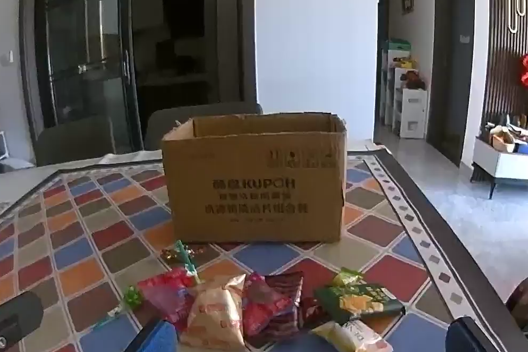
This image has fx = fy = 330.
Width across the brown cardboard box at (246,177), please. Give it in inches.
=> 8.8 in
